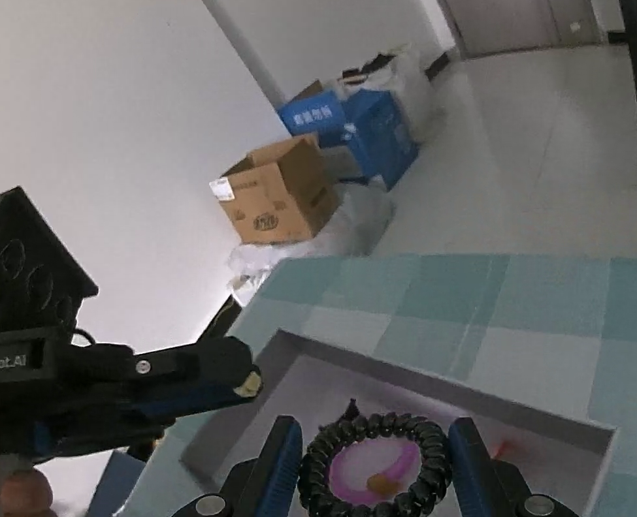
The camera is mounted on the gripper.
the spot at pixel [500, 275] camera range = 247 mm.
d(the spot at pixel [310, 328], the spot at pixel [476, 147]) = 1155 mm.
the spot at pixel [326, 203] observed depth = 1036 mm.
